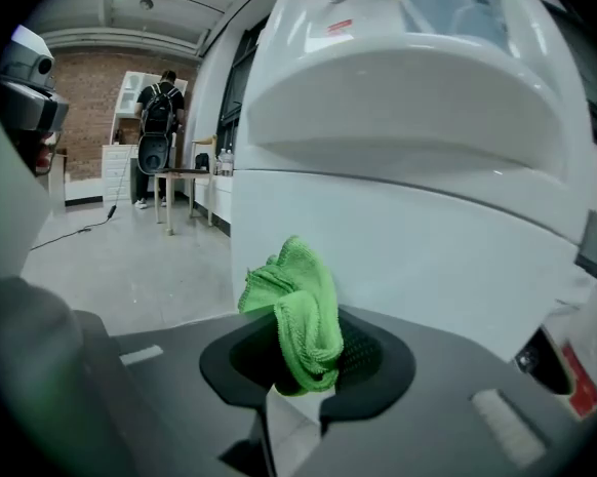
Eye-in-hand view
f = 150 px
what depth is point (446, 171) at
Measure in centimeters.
It's 4.8cm away.
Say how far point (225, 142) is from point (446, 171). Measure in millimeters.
About 2272mm, straight-line.
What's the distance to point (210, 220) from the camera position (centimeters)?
Estimated at 113.7cm.
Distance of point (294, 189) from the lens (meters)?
It's about 0.107m away.
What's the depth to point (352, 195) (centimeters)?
Maybe 8.1cm.
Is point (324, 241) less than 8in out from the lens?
yes
